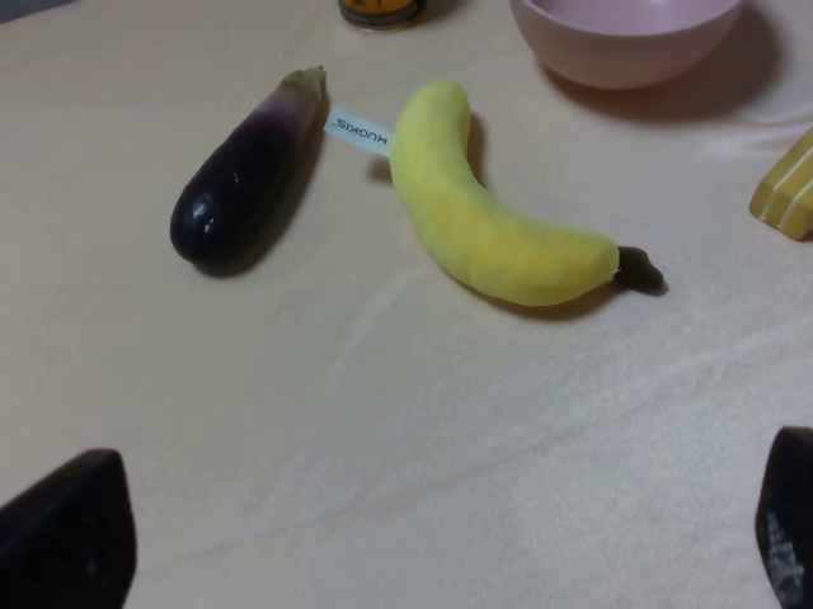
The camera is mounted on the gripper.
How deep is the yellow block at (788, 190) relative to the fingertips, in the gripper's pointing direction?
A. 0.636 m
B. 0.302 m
B

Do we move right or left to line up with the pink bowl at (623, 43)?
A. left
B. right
B

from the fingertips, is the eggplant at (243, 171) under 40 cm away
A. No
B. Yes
B

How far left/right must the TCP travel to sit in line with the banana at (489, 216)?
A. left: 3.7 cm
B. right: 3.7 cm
B

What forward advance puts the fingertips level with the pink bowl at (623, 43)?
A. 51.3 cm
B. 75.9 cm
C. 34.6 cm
C

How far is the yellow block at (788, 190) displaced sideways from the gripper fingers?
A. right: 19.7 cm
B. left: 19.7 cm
A

